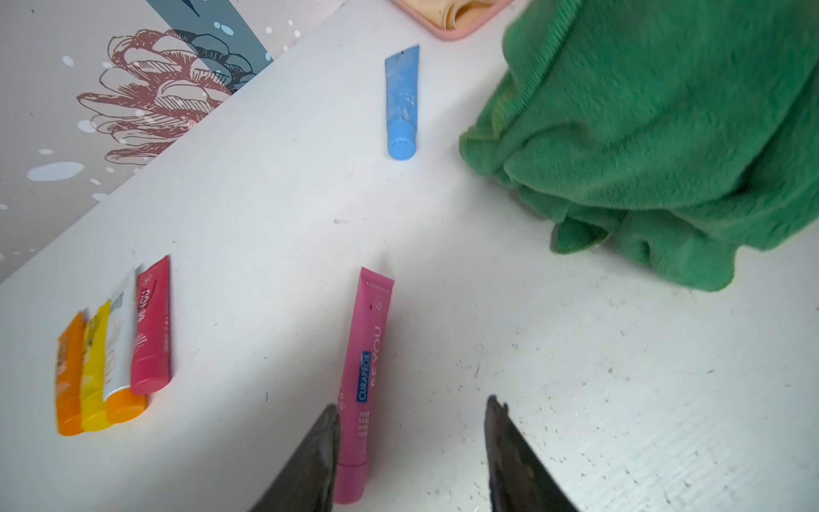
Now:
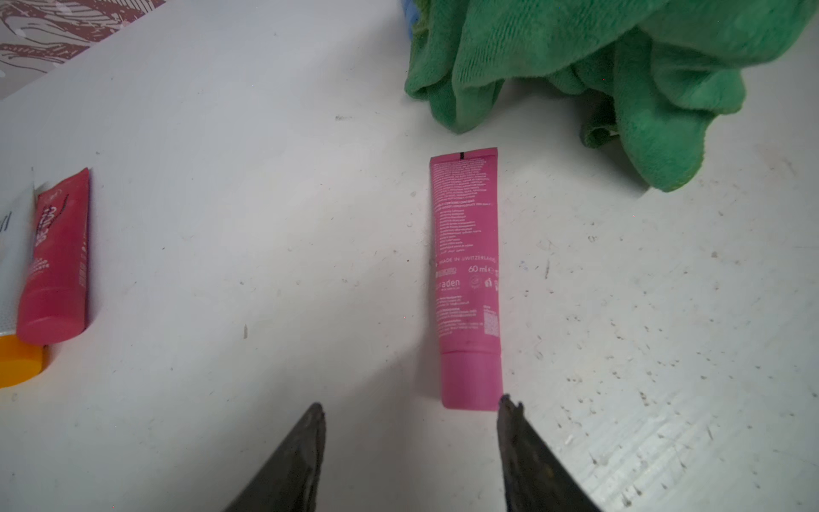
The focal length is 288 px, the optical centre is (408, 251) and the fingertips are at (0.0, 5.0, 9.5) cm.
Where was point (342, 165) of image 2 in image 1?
[338, 265]
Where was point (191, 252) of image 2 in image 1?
[233, 329]
